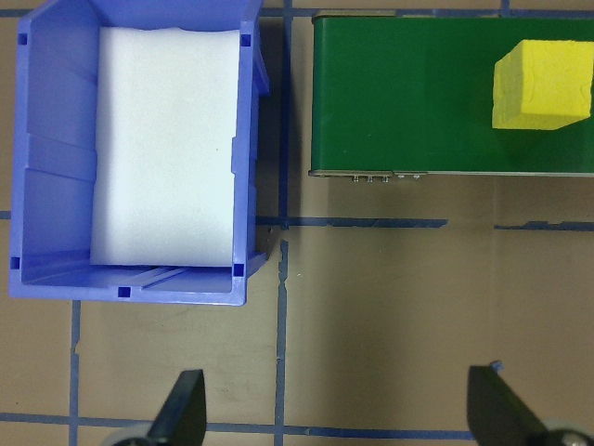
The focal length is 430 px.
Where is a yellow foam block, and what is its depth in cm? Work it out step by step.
Position in the image: (543, 78)
Endpoints: (541, 128), (544, 41)
Size in the image = sqrt((544 - 541)^2 + (128 - 41)^2) = 87 px
Actual size ≈ 7.4 cm
Distance = focal length * actual size / size in the image = 430 * 7.4 / 87 = 36.6 cm
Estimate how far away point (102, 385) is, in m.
0.50
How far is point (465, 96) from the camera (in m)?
0.41
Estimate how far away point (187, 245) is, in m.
0.46
